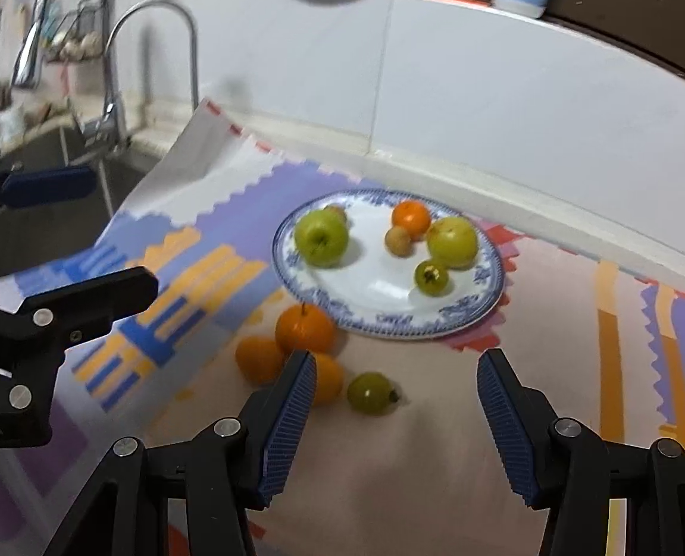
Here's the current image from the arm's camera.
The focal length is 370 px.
* **3D distance between the point at (x=558, y=138) and the point at (x=559, y=105) (m):** 0.036
* **the point at (x=679, y=332) z-depth (m):** 0.273
* **straight-line distance the point at (x=679, y=332) to the point at (x=233, y=218) (m):** 0.517
* **depth at the point at (x=559, y=105) (m):** 0.294
* **the point at (x=250, y=89) depth (m):** 0.476
* **the point at (x=233, y=218) depth estimate (m):** 0.386
* **camera proximity the point at (x=568, y=276) vs the point at (x=537, y=61):** point at (x=537, y=61)
